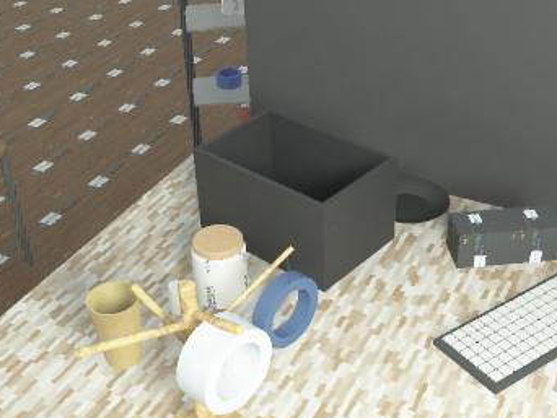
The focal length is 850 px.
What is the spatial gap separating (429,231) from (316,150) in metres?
0.25

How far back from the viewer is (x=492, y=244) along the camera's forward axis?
143.5 centimetres

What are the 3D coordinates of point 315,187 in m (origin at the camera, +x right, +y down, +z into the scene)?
(0.070, -0.040, 1.611)

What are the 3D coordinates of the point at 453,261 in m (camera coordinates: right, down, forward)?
(0.305, 0.091, 1.473)

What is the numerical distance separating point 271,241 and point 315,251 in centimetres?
10.3

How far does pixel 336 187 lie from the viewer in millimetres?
1569

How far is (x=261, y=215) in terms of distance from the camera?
1.44 metres

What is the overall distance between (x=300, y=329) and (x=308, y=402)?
106 millimetres

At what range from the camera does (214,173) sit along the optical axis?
1.48 m

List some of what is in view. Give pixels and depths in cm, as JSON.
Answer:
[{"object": "keyboard", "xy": [556, 314], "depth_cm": 132.6}, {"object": "plate", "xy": [419, 200], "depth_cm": 163.0}, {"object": "cup", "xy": [116, 324], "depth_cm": 108.6}, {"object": "box", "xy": [505, 236], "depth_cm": 142.8}]

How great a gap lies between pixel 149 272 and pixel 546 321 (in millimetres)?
667

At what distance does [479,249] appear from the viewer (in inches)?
56.65

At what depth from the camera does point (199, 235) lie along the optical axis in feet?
4.50

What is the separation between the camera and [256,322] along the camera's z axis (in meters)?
1.16

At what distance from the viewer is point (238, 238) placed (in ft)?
4.46
